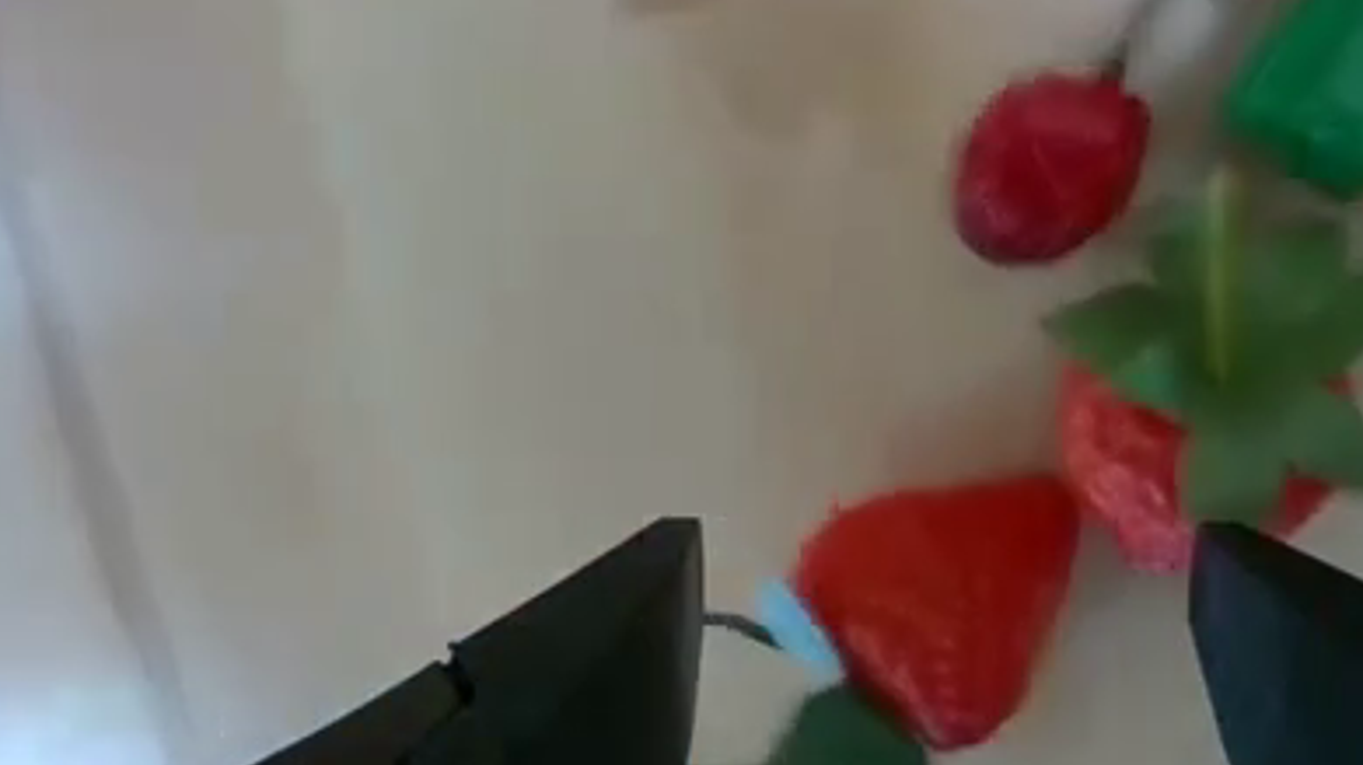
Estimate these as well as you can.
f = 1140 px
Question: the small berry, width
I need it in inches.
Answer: 0.9 inches

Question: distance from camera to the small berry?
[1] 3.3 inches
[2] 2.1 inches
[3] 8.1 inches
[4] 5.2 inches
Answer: 4

